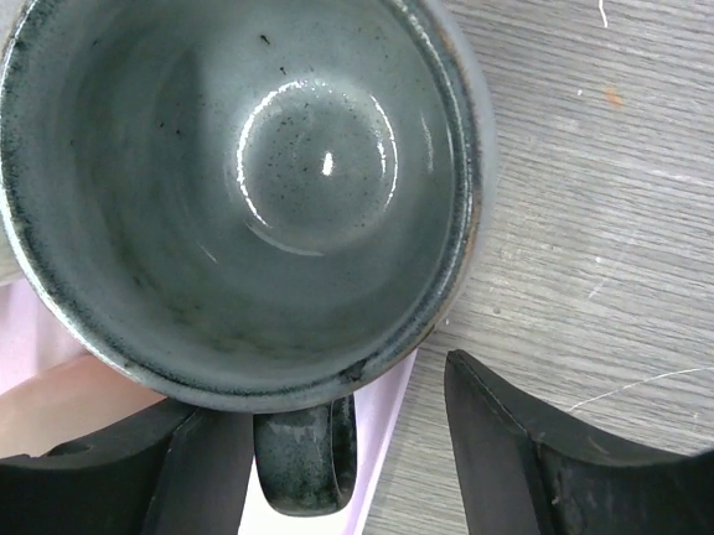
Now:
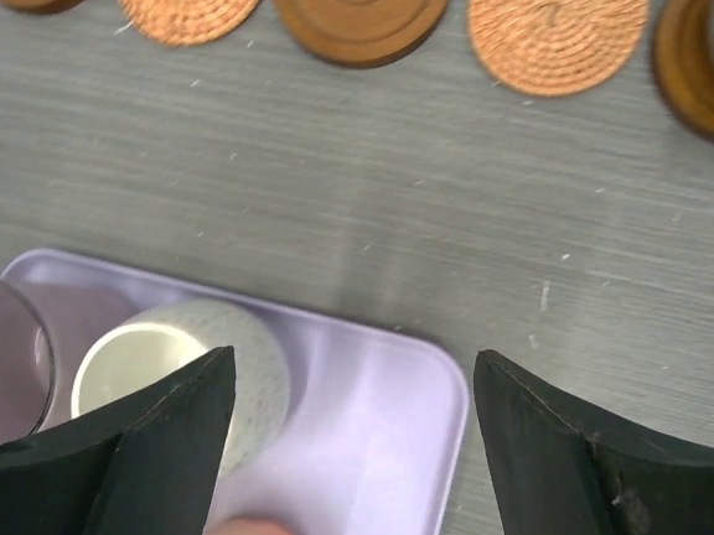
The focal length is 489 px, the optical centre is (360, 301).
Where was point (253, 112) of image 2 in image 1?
out of view
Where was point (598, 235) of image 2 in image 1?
out of view
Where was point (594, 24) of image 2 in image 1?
out of view
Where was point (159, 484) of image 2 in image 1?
on the gripper
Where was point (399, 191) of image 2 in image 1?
out of view
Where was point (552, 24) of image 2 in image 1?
out of view
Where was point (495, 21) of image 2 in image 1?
out of view
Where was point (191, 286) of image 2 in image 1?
out of view
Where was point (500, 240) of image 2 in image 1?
out of view
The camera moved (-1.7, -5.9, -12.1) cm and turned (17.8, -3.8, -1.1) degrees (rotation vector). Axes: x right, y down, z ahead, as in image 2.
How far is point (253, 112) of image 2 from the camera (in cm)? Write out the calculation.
In image 1: out of view, so can't triangulate
Depth by eye ~ 30.0 cm
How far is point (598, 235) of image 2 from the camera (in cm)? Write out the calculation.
In image 1: out of view, so can't triangulate
Depth by eye ~ 27.0 cm
